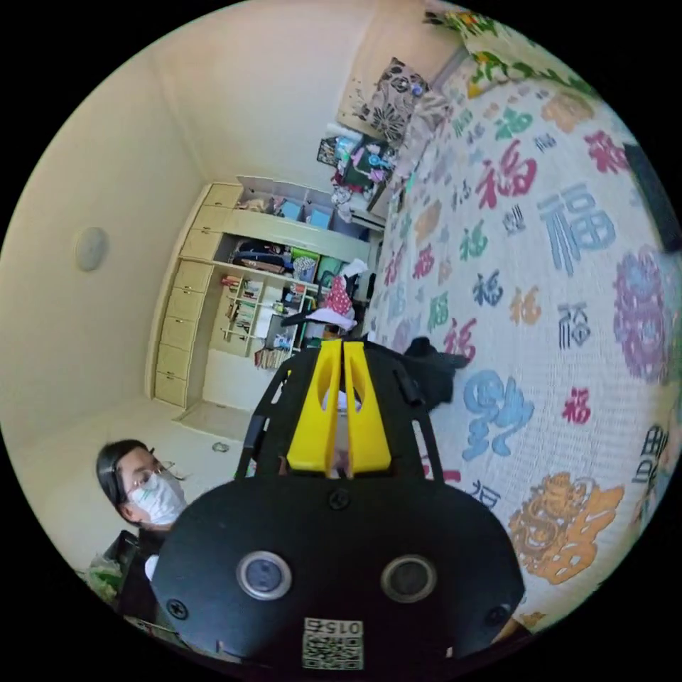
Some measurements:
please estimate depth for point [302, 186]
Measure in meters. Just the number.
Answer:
2.03
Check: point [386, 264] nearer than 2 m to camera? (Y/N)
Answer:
Y
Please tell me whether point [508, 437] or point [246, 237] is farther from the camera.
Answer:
point [246, 237]
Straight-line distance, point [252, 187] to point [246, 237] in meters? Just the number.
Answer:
0.77
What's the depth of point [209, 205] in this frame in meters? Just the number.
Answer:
2.08
